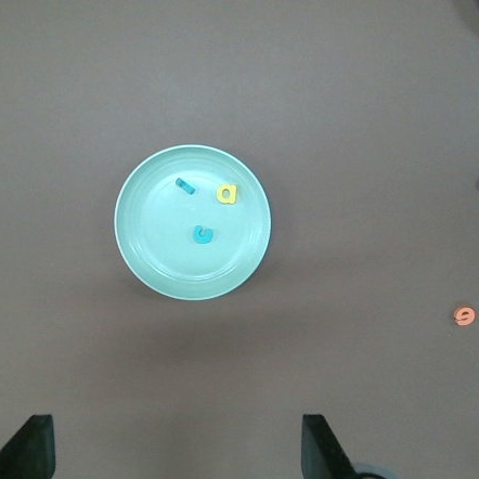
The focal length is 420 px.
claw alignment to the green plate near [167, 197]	4 cm to the left, 11 cm up.
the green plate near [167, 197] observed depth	54 cm.
